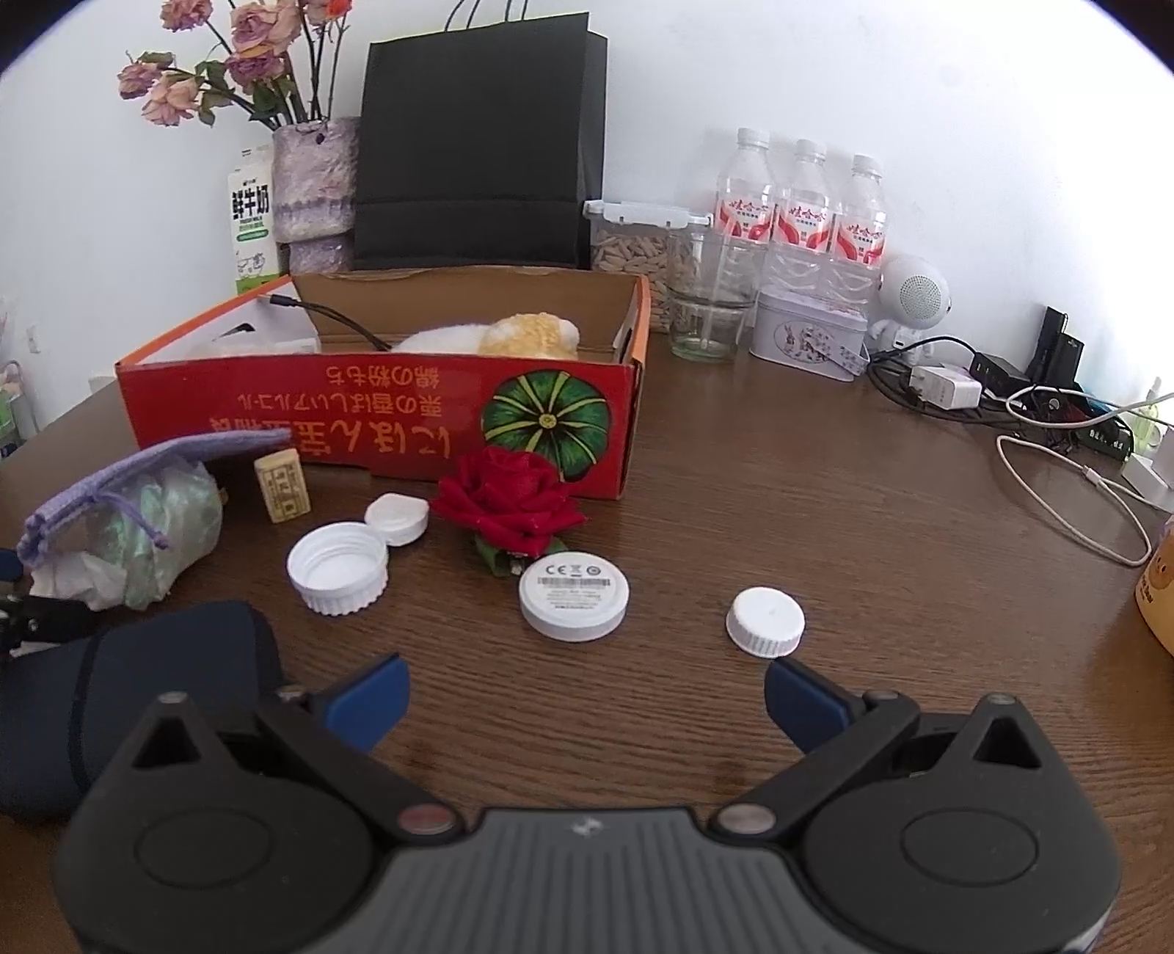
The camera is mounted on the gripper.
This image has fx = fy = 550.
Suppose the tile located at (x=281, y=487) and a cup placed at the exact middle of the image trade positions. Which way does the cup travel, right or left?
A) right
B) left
B

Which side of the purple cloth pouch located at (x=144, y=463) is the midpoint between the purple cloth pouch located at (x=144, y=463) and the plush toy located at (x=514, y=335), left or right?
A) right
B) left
A

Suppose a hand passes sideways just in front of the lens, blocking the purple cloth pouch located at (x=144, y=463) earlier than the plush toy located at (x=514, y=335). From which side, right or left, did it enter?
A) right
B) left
B

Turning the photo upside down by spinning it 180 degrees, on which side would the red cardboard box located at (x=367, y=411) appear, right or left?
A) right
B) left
A

